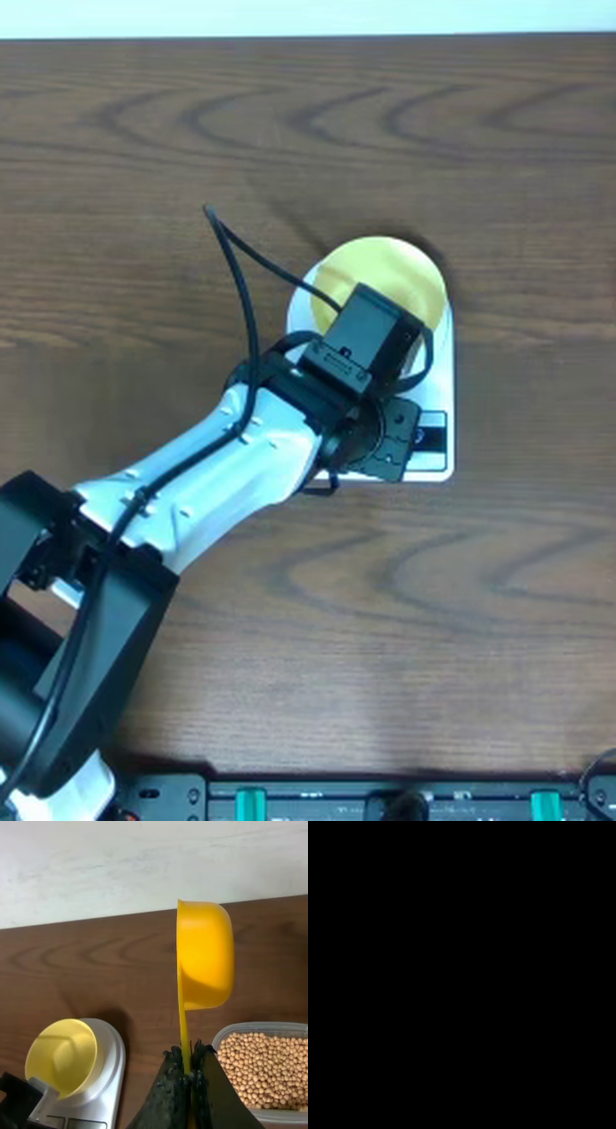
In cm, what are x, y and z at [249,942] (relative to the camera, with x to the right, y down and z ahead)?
(18.3, -6.3, 51.6)

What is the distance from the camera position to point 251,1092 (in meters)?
0.34

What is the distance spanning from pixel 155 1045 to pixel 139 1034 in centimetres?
3.8

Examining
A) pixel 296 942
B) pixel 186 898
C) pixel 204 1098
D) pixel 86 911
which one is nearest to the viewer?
pixel 204 1098

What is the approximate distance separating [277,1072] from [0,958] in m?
0.67

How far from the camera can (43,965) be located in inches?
25.90

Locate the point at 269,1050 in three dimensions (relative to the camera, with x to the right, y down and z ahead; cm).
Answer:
(15.9, 10.4, 36.6)

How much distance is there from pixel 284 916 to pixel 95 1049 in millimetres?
419

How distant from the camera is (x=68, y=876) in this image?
0.57 metres

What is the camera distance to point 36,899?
64.8cm

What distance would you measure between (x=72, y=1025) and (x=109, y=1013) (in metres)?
0.09

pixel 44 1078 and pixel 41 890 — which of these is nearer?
pixel 44 1078

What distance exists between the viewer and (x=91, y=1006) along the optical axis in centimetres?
56.0

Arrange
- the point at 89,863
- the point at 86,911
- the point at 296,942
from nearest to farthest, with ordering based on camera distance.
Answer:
the point at 296,942, the point at 89,863, the point at 86,911

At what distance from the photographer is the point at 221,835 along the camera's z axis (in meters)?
0.45

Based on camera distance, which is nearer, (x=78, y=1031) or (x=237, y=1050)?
(x=237, y=1050)

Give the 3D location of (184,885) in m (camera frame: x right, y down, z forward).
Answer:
(0.062, -0.179, 0.553)

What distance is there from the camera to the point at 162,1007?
509 mm

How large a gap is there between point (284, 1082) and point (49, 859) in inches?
21.61

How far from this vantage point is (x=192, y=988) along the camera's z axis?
0.11 metres

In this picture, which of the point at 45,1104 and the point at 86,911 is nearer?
the point at 45,1104

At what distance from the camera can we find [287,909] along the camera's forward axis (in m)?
0.52

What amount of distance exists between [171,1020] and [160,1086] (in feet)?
1.40
